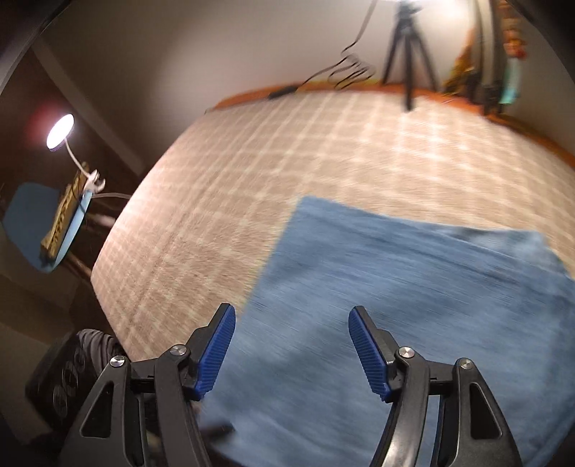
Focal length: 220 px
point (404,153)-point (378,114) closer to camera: point (404,153)
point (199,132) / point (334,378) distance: 56.3 cm
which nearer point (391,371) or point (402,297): point (391,371)
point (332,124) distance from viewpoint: 29.6 cm
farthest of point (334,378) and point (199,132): point (199,132)
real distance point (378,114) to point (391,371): 34.7 cm
